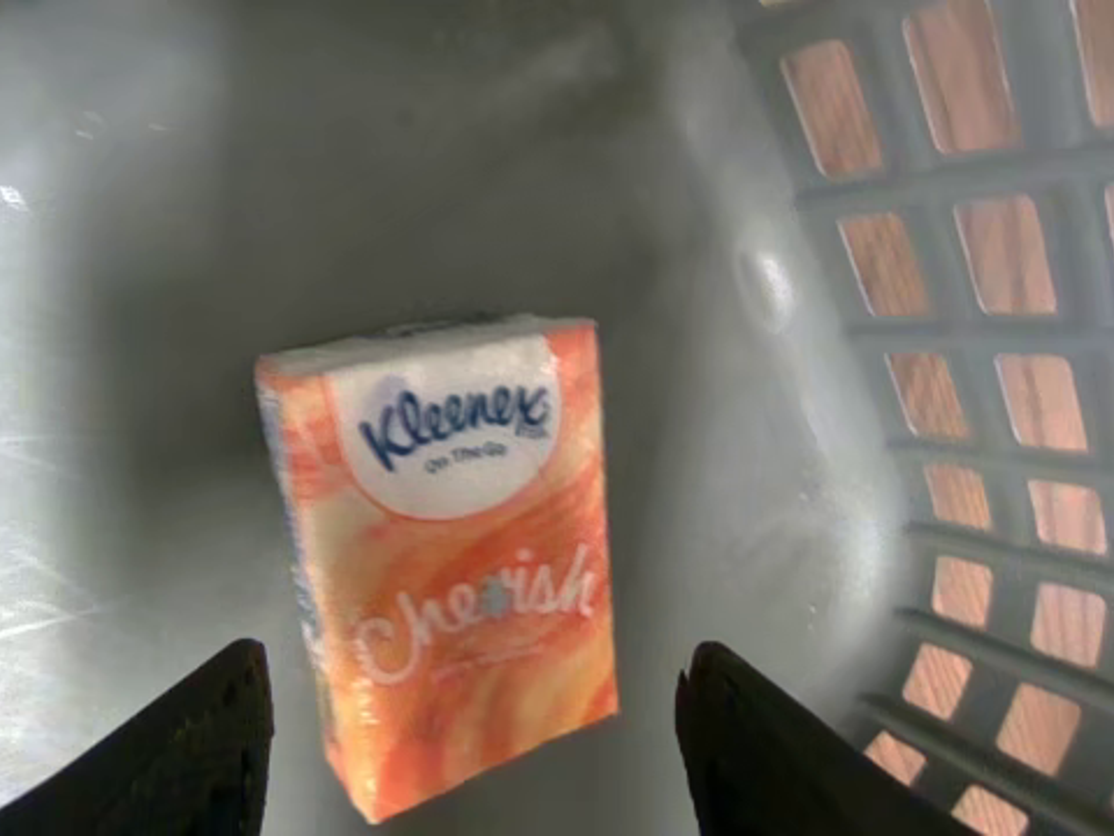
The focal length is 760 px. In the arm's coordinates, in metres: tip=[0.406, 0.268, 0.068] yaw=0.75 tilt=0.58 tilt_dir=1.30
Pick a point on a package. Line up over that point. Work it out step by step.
Package: at (435, 426)
Going straight down, the gripper lands at: (415, 639)
Offset right in the picture ≈ 0.004 m
Offset up in the picture ≈ 0.031 m
Picture right, in the arm's axes = (cos(yaw), sin(yaw)) = (cos(0.75), sin(0.75)) = (0.732, 0.682)
Picture up, in the arm's axes = (-sin(yaw), cos(yaw)) = (-0.682, 0.732)
Move = offset right · picture right + offset up · picture up = 0.004 · (0.732, 0.682) + 0.031 · (-0.682, 0.732) = (-0.018, 0.025) m
Goal = tip + move = (0.406, 0.268) + (-0.018, 0.025) = (0.388, 0.293) m
Length of the move = √((-0.018)² + 0.025²) = 0.031 m
Lined up before moving (within 0.02 m)? 0.031 ≥ 0.02, so no
